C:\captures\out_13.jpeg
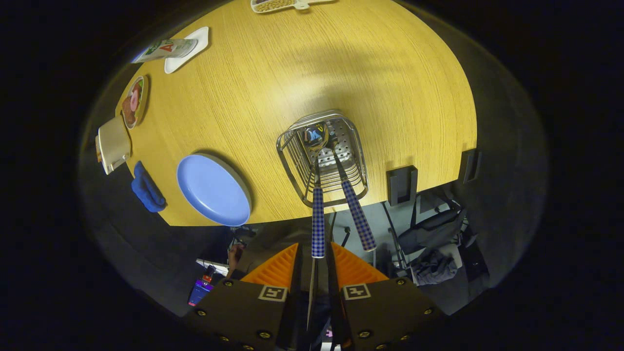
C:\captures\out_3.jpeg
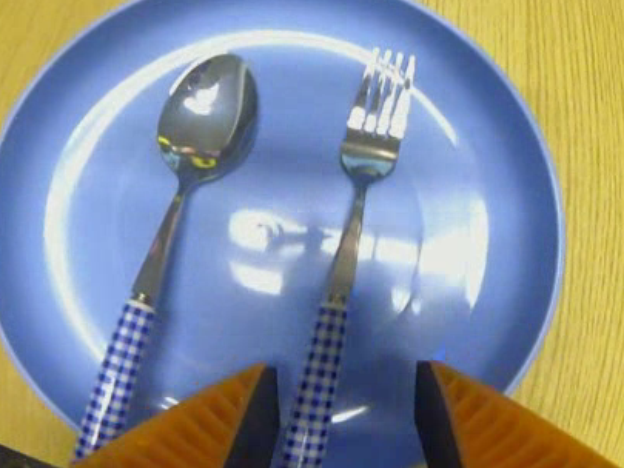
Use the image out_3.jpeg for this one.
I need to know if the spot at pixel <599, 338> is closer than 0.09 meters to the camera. Nope
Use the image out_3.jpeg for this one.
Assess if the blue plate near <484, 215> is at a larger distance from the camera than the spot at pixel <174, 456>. Yep
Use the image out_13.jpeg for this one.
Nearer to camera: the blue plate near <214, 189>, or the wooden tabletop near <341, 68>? wooden tabletop
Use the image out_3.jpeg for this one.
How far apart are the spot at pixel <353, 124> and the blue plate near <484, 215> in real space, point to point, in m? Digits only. 0.062
